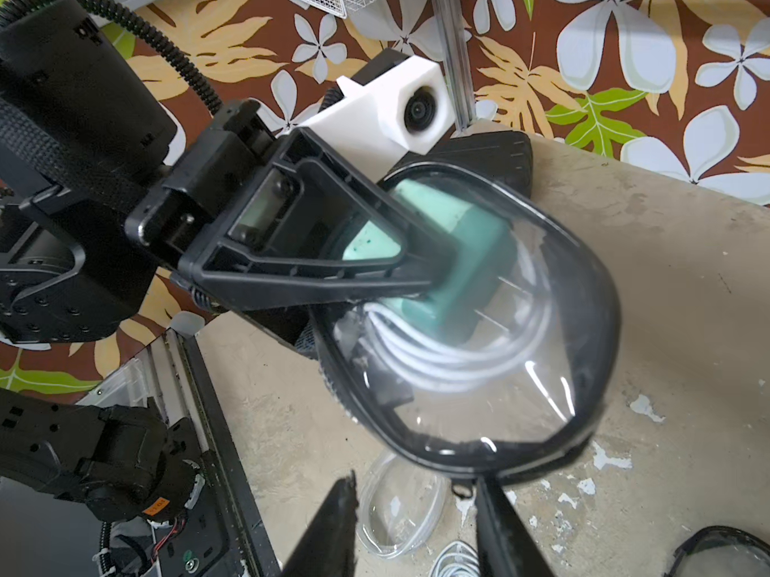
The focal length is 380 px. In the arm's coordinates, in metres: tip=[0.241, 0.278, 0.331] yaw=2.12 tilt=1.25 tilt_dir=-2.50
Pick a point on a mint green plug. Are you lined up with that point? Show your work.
Mint green plug: pixel (464, 250)
Where the gripper would land if lowered vertically: below the image
Gap right in the image ≈ 0.022 m
Gap up in the image ≈ 0.058 m
Image right, in the arm's axes = (cos(yaw), sin(yaw)) = (cos(2.12), sin(2.12)) = (-0.522, 0.853)
Image up, in the arm's axes = (-sin(yaw), cos(yaw)) = (-0.853, -0.522)
Move = gap right × image right + gap up × image up = 0.022 × (-0.522, 0.853) + 0.058 × (-0.853, -0.522) = (-0.061, -0.012) m
New position = tip + move = (0.241, 0.278) + (-0.061, -0.012) = (0.180, 0.266) m
Distance to move = √((-0.061)² + (-0.012)²) = 0.062 m
Lined up (within 0.02 m)? 0.062 ≥ 0.02, so no
